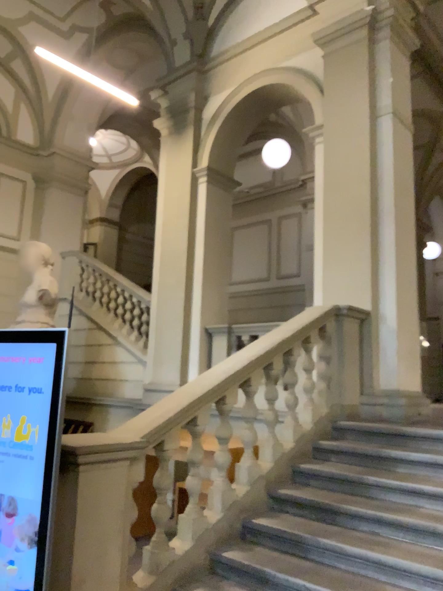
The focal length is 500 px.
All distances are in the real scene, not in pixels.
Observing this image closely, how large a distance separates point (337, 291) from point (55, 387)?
11.1 feet

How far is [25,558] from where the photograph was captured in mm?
2123

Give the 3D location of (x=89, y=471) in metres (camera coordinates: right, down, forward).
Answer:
(-0.65, 0.87, 2.44)

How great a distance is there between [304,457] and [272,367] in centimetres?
75

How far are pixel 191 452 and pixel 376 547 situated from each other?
1191mm

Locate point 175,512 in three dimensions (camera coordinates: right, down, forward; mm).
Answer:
(-282, 1310, 2979)

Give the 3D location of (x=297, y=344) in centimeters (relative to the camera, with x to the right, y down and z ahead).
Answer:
(63, 42, 419)

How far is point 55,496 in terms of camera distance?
7.32ft

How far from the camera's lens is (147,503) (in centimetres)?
282

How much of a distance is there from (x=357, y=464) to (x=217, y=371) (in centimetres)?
132

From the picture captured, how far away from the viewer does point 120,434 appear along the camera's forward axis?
2564 millimetres

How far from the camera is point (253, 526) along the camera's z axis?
10.7 feet

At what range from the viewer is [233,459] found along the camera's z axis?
152 inches

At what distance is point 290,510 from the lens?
11.1 feet

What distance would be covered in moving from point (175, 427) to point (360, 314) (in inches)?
95.3

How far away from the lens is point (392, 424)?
397cm

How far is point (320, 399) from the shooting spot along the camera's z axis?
439 cm

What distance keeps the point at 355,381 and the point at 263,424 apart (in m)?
1.23
